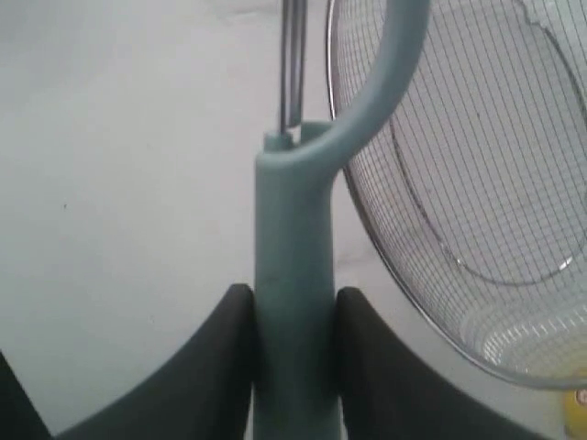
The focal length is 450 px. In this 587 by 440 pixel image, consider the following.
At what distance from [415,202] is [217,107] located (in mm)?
147

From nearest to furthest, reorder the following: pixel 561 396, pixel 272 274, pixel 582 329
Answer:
1. pixel 272 274
2. pixel 582 329
3. pixel 561 396

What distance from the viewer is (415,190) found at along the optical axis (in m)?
0.31

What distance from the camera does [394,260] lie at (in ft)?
0.80

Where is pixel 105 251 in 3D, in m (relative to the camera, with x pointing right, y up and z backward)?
(-0.125, -0.034, -0.304)

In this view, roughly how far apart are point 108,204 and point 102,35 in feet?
0.36

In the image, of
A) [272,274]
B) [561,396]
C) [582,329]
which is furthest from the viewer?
[561,396]

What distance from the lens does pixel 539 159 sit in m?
0.31

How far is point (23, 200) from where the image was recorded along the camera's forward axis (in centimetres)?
29.9

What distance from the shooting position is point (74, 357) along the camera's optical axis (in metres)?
0.31

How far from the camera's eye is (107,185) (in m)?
0.30

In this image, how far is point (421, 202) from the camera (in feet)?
1.01

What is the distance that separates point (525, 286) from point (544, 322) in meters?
0.03

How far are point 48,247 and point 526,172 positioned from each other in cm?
32.4

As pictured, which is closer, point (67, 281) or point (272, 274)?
point (272, 274)

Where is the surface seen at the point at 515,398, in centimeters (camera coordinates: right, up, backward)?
(15.9, -14.1, -32.5)

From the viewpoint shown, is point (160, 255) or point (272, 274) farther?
point (160, 255)

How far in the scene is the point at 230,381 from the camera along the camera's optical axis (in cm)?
8.2

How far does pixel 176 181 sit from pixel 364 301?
220 millimetres

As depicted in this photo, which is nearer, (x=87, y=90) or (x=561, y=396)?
(x=87, y=90)

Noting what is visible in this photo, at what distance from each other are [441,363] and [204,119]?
235 millimetres

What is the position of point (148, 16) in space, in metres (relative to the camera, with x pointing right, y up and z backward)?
(-0.092, 0.117, -0.291)

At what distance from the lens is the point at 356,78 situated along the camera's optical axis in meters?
0.29
